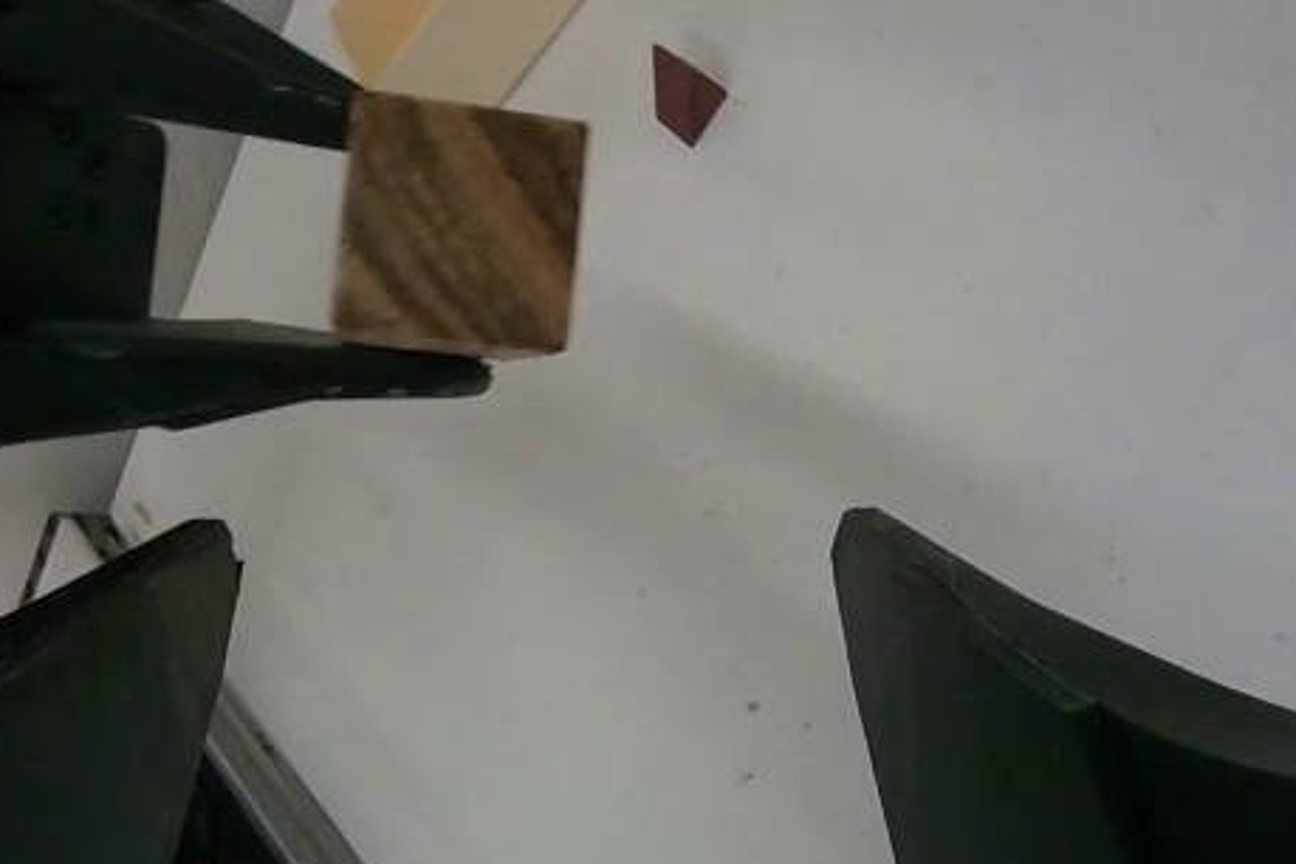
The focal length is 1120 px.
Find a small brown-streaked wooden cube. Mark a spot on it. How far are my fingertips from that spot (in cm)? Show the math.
Where the fingertips would meet: pixel (533, 537), depth ~ 14.9 cm
Small brown-streaked wooden cube: pixel (464, 193), depth ~ 14.1 cm
Ahead = object depth - fingertip depth = 14.1 - 14.9 = -0.8 cm
Right of the fingertips ~ -0.8 cm
Down from the fingertips ~ -4.4 cm
Straight-line distance = sqrt(ahead**2 + right**2 + down**2) = sqrt((-0.8)**2 + (-0.8)**2 + (-4.4)**2) = 4.5 cm
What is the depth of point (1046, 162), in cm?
38.6
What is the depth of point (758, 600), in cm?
43.8
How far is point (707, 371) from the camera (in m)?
0.472
